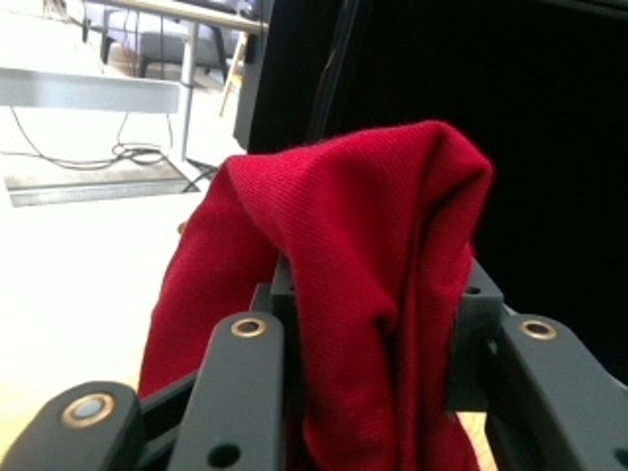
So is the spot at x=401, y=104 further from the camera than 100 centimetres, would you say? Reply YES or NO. YES
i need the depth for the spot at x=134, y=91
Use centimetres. 186.8 centimetres
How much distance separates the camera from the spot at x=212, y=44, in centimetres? 342.8 centimetres
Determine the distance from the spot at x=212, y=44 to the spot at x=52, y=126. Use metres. 1.652 metres
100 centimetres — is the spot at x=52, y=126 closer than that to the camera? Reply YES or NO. NO
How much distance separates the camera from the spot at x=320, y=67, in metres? 1.544 metres
